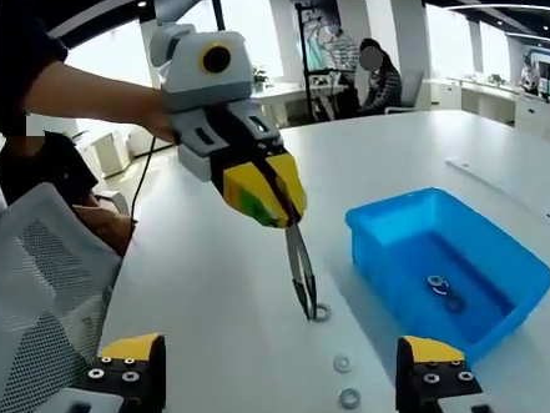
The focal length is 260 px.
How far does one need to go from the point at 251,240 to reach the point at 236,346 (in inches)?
5.65

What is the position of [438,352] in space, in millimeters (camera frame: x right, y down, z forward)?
(88, 78, 106)

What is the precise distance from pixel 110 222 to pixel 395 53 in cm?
425.3

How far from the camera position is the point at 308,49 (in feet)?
5.665

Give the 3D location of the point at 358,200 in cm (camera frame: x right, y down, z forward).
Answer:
(11.5, -0.9, 35.2)

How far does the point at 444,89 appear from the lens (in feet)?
8.168

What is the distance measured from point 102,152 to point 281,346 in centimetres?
431.4

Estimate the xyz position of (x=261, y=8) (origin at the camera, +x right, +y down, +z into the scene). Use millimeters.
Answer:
(-253, -3264, 3427)

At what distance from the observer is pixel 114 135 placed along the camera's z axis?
3469mm

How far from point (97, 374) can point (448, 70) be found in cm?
553.9

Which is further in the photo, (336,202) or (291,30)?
(291,30)

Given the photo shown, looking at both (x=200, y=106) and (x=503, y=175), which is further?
(x=503, y=175)

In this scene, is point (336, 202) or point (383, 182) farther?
point (383, 182)

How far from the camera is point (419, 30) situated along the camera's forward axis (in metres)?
3.096

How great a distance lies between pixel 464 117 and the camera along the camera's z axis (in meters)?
0.758

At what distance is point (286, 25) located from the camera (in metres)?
3.600

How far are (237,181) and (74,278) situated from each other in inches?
9.61

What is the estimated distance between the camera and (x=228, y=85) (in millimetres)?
201

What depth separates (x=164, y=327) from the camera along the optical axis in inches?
8.21

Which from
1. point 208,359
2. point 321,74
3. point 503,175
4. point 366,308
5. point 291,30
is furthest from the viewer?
point 291,30

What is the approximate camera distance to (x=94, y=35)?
9.765ft

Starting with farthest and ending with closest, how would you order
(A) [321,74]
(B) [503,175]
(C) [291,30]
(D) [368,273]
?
1. (C) [291,30]
2. (A) [321,74]
3. (B) [503,175]
4. (D) [368,273]

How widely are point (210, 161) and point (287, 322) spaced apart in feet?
0.454
